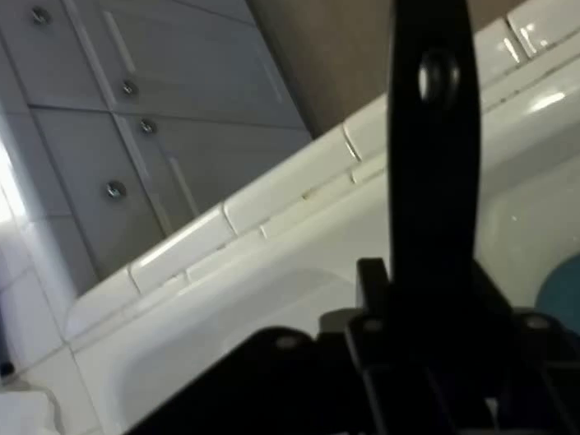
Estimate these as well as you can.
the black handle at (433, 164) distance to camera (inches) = 5.0
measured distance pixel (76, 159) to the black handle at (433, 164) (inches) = 31.9
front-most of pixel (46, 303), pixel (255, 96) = pixel (46, 303)
